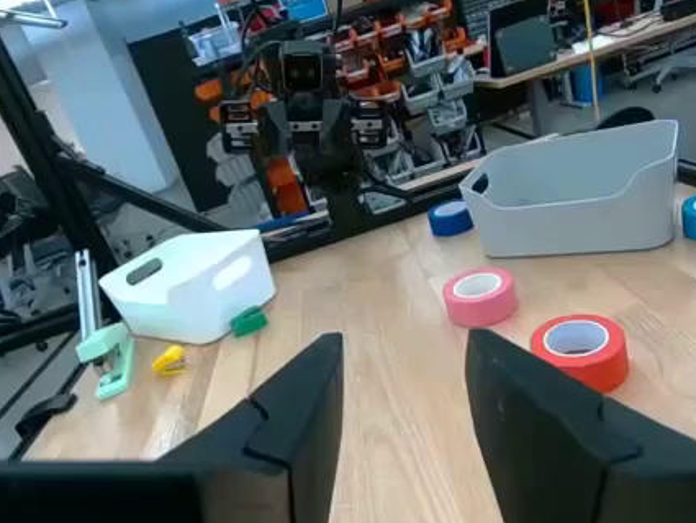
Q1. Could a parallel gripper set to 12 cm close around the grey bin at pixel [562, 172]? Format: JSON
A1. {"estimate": false}

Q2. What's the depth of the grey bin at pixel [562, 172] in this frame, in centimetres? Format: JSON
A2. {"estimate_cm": 60.5}

